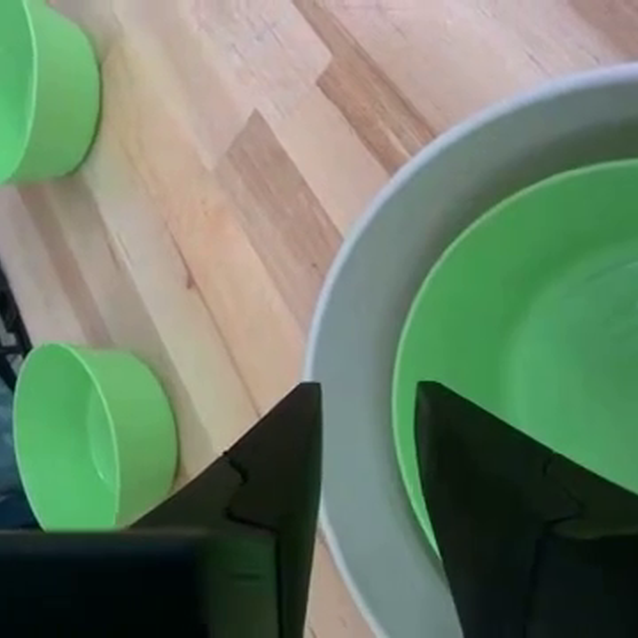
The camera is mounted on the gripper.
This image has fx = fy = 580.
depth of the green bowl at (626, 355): 17 centimeters
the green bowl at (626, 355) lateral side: Right
